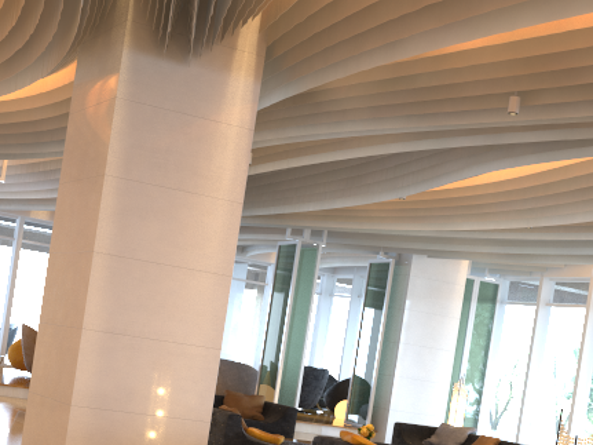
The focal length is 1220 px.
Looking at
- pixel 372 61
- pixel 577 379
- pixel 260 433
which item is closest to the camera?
pixel 372 61

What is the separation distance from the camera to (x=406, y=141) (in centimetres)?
1248

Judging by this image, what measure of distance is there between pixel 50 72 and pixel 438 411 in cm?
1321

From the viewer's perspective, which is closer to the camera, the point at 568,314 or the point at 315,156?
the point at 315,156

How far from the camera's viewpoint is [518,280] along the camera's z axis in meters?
24.0

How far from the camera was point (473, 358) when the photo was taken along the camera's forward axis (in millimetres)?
23823

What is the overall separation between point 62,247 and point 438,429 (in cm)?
881

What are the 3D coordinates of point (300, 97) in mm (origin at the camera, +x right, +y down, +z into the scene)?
(35, -1218, 12284)

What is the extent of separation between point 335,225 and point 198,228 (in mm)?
9917

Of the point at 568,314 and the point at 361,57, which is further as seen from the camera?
the point at 568,314

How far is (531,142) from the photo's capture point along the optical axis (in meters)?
12.1

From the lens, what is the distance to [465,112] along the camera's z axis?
1088cm

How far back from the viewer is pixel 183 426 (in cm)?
1011

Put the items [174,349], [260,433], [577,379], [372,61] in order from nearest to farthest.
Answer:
[372,61] < [174,349] < [260,433] < [577,379]

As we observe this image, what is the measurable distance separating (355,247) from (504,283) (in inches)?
129

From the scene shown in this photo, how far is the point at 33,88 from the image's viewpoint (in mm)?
14728

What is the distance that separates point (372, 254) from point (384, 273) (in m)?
0.74

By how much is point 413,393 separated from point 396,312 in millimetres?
1539

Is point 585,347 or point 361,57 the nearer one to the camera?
point 361,57

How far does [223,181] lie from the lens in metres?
10.4

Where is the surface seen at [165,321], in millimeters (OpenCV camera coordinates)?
(-1084, 818, 10073)

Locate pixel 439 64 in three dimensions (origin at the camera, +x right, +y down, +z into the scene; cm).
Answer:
(119, -131, 1054)

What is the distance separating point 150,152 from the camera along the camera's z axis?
33.0 feet
